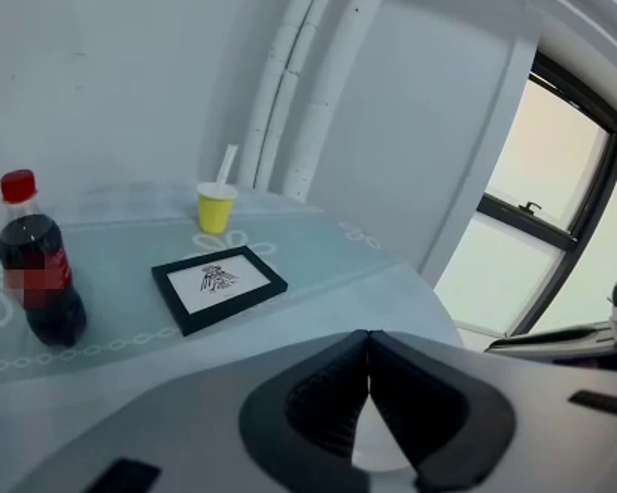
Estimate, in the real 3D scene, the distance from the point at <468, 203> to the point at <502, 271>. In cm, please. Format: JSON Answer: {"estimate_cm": 73.2}
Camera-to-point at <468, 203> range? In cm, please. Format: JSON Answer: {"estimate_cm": 71.5}
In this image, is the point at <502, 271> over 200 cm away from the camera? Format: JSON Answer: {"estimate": false}
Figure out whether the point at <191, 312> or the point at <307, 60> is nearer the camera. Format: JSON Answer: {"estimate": "point at <191, 312>"}
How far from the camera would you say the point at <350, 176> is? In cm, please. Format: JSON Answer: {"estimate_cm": 83.6}
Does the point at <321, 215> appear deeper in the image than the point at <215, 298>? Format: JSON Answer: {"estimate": true}
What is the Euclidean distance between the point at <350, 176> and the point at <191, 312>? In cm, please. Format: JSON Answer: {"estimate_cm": 74.1}
